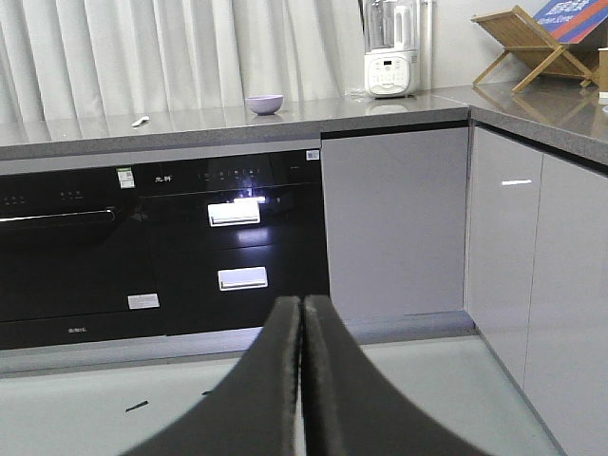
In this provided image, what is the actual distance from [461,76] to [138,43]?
1347mm

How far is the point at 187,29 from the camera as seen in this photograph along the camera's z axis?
6.363 feet

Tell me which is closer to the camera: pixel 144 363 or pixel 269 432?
pixel 269 432

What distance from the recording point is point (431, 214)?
5.060ft

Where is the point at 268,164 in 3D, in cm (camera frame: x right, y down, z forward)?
(-10.9, -15.2, 147.7)

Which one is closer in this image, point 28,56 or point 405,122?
point 405,122

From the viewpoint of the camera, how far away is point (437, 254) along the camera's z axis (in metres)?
1.59

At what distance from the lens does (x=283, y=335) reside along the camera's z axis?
94mm

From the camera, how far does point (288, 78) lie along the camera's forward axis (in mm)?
2016

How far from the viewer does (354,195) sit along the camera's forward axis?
4.956 feet

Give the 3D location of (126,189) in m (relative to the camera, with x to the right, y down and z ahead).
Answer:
(-0.554, -0.074, 1.486)

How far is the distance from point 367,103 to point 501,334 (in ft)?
2.97

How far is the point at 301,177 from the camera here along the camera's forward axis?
149.3 centimetres

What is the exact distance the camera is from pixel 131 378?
1641 mm

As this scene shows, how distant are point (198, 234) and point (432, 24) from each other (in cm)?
127.6

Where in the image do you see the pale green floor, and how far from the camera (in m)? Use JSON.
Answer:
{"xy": [427, 389], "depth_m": 1.450}

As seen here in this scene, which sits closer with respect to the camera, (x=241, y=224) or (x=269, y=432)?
(x=269, y=432)

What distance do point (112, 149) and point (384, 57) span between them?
99.8 cm
